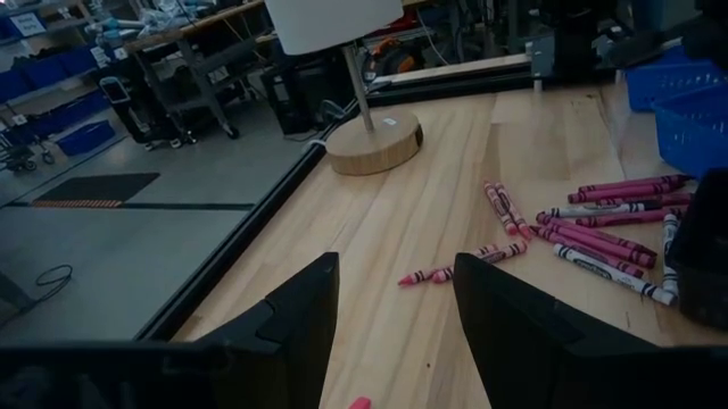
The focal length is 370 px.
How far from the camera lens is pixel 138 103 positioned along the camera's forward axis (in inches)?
141.44

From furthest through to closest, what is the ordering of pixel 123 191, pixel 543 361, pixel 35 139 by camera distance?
pixel 35 139, pixel 123 191, pixel 543 361

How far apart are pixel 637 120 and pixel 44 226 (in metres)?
4.005

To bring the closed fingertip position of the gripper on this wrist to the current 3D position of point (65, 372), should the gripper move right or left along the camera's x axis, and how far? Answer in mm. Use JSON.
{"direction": "left", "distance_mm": 38}

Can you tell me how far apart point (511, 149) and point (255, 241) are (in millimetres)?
331

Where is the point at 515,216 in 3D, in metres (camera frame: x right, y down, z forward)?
(0.142, 0.008, 0.348)

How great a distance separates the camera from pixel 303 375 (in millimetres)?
68

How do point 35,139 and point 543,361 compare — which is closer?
point 543,361

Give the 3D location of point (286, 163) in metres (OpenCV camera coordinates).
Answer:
(-0.596, -0.331, 2.737)

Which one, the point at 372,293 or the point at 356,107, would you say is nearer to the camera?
the point at 372,293

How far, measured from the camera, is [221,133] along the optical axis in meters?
3.821

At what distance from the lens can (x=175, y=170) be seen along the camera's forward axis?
128.25 inches

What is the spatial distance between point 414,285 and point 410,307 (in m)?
0.023

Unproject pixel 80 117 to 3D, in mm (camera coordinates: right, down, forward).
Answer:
(-3761, -1185, 4789)

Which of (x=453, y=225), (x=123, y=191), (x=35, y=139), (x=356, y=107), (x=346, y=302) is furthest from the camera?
(x=35, y=139)

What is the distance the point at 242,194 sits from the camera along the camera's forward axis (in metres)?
2.495

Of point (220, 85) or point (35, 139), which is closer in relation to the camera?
point (220, 85)

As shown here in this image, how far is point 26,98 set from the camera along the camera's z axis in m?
4.451

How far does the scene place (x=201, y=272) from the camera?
0.384m

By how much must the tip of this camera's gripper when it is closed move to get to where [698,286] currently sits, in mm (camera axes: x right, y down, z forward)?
(176, 25, 94)

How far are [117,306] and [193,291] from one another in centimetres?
188.6

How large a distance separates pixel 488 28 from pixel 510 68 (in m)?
3.070

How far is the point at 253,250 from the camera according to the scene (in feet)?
1.392

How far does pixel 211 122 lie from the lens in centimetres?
401.5

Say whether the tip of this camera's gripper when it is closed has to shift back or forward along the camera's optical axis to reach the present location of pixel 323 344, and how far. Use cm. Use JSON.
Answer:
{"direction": "back", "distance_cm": 2.5}

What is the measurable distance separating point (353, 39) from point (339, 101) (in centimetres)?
259.2

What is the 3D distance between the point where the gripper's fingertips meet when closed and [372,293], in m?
0.219
